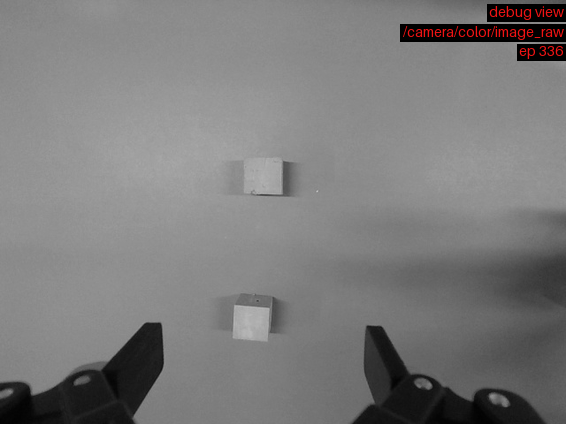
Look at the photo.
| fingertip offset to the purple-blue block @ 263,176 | 2.5 centimetres to the left; 9.1 centimetres up; 39.0 centimetres forward |
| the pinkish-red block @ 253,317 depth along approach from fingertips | 39.1 centimetres |
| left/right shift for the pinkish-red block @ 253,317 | 4.4 centimetres to the left |
